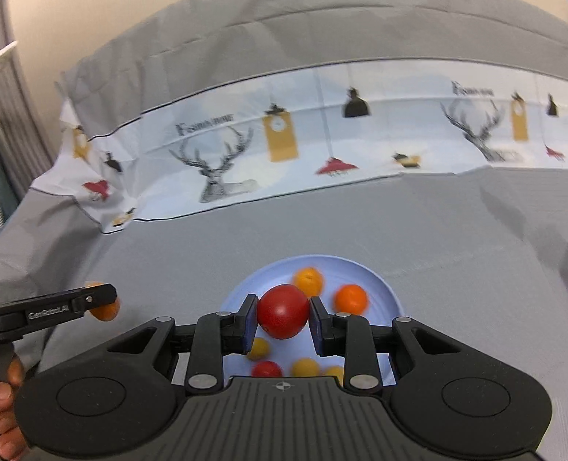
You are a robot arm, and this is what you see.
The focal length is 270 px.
**Question:** Is the blue plate located at <391, 297> nearer the camera than the surface at <365, 93>, or is it the reverse?
**Answer:** The blue plate located at <391, 297>

**Question:** What's the front-to-back distance from the surface at <155, 332> to the surface at <273, 156>, relative to the camera? (Unit: cm)
**Answer:** 49 centimetres

**Question:** So which is further, the red tomato located at <284, 317> or the surface at <325, 193>?
**Answer:** The surface at <325, 193>

**Question:** Find the distance between the surface at <370, 63> and the camera. (Unit: cm)
**Answer:** 46 centimetres

